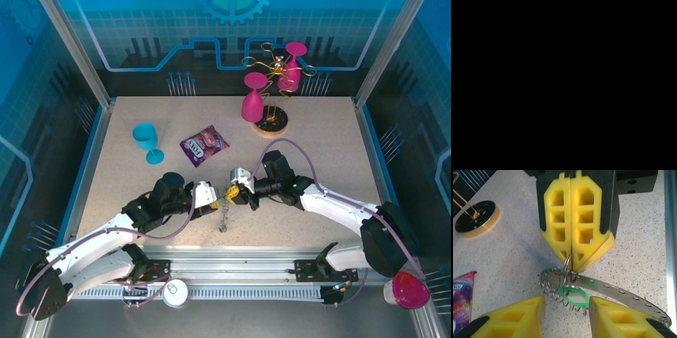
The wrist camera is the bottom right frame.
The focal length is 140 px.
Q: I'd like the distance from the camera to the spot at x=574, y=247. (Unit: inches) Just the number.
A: 3.7
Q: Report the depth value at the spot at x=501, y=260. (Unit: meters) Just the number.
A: 0.347
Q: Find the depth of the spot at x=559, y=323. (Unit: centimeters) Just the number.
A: 23.6
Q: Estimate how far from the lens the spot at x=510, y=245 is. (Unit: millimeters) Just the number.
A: 368
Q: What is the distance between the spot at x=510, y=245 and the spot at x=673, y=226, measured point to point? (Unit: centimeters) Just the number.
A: 38.6
